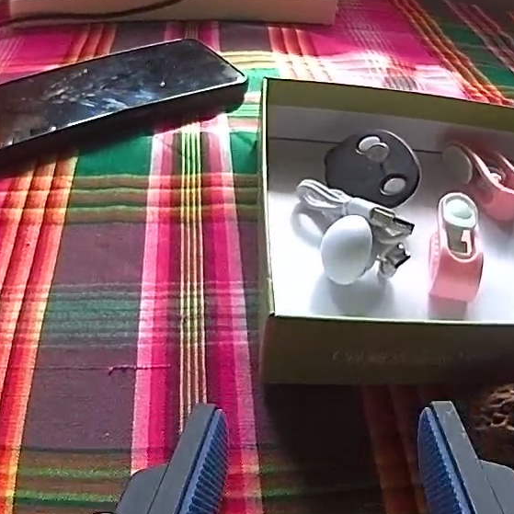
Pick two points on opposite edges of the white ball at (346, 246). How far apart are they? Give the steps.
True size ≈ 2.5 cm
Opposite edges: (346, 215), (346, 284)
Apparent size = 284 - 215 = 69 px
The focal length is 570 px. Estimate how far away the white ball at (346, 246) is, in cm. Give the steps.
Depth = focal length * true size / apparent size = 570 * 2.5 / 69 = 20.7 cm
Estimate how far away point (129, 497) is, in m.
0.086
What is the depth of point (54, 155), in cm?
25.0
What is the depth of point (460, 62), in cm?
40.7
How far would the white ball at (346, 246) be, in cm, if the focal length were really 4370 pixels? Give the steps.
Depth = focal length * true size / apparent size = 4370 * 2.5 / 69 = 158.3 cm
